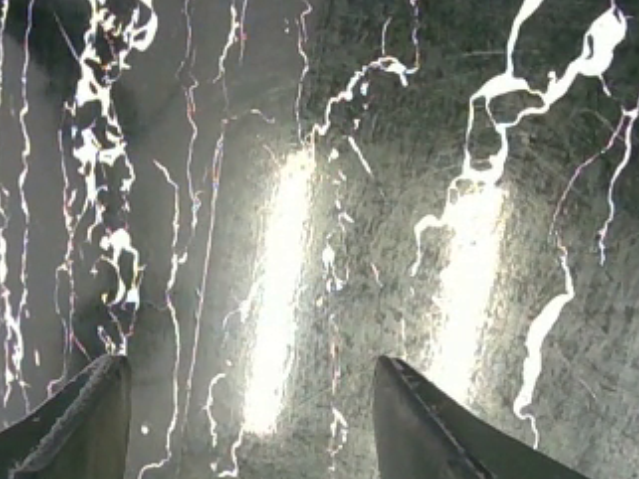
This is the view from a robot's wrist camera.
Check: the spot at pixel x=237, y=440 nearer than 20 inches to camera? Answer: Yes.
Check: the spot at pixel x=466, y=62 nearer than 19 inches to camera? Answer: Yes.
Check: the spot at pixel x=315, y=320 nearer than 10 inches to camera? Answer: No.
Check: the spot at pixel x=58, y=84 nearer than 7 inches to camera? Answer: No.
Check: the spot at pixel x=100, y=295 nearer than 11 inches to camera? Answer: No.
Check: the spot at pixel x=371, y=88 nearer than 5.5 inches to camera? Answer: No.
